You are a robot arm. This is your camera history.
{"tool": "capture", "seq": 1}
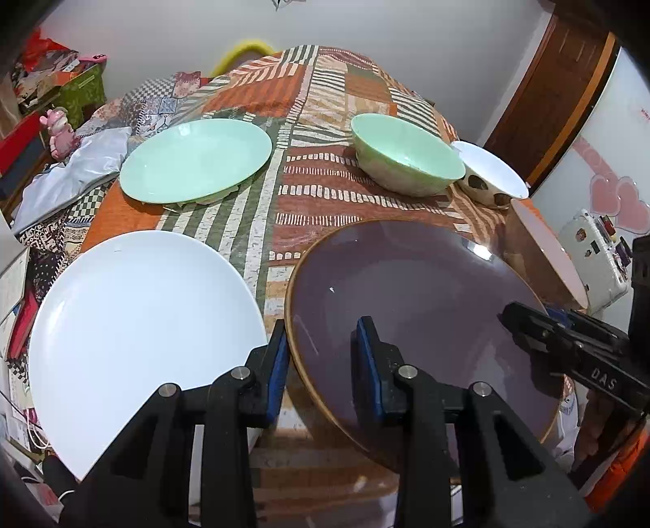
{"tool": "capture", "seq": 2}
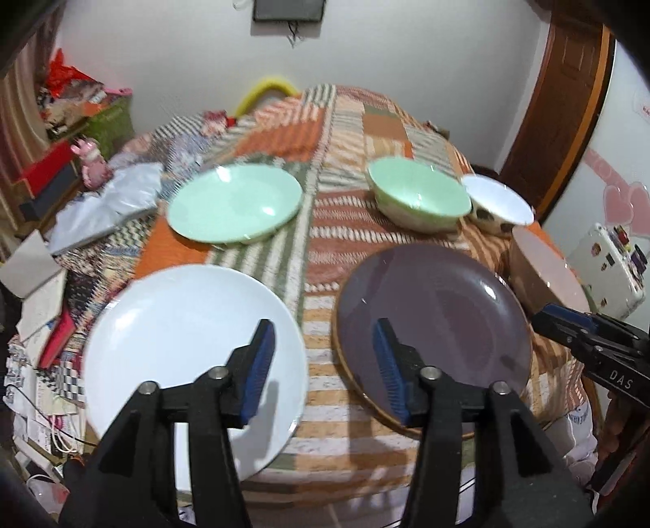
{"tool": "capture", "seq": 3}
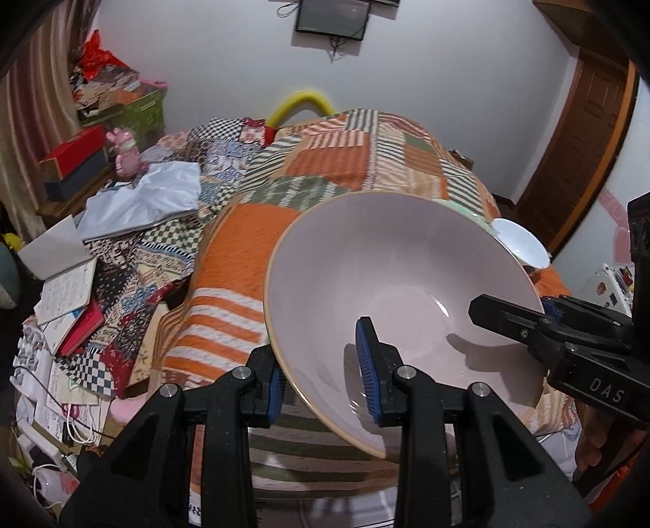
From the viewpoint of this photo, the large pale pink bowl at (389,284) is 16.0 cm away.
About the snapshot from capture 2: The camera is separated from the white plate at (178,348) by 17.1 cm.
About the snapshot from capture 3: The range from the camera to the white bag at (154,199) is 51.6 cm.
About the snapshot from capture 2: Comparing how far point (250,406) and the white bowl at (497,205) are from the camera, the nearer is point (250,406).
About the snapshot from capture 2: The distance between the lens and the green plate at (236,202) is 31.5 cm.
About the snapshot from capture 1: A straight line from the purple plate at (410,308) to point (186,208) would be 20.3 cm long.
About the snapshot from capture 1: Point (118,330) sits 12.3 cm from the camera.
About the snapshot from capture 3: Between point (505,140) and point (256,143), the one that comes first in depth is point (256,143).
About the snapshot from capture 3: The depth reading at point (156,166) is 68.8 cm.
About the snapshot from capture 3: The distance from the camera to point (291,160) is 53.9 cm.
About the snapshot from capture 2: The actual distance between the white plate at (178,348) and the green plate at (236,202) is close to 20.9 cm.
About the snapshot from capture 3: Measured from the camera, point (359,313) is 14.6 cm away.
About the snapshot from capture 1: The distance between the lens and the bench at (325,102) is 40.0 cm.
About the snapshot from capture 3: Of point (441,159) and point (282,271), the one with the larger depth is point (441,159).
